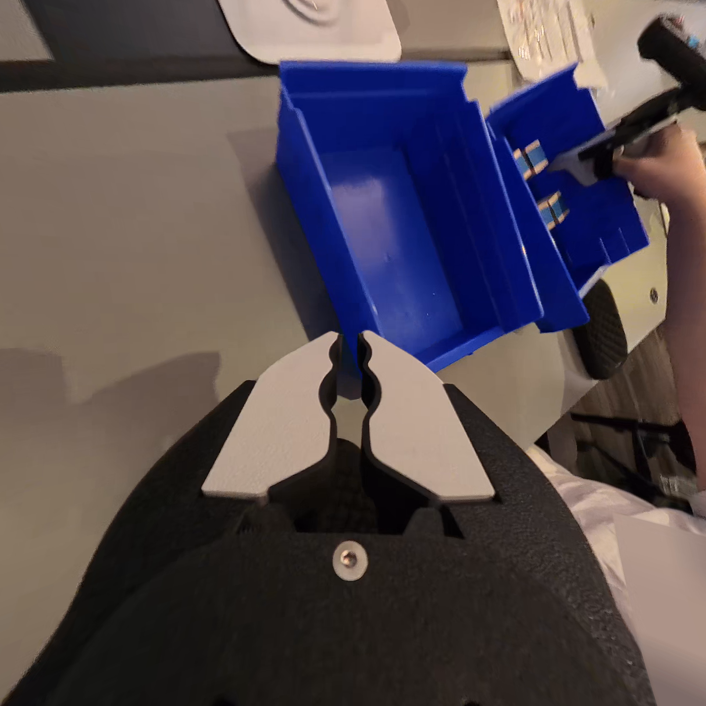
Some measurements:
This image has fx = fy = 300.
What distance separates point 23,402 from the camera?
Around 228 mm.
the depth at point 33,157?
Around 238 mm.
Now find how far point 365,79 is from point 29,448.
Around 417 mm.
Guess how far point 192,314 is from the lens.
Around 280 mm.
Of point 43,695 and point 29,448, which one is farther from the camera?
Point 29,448.
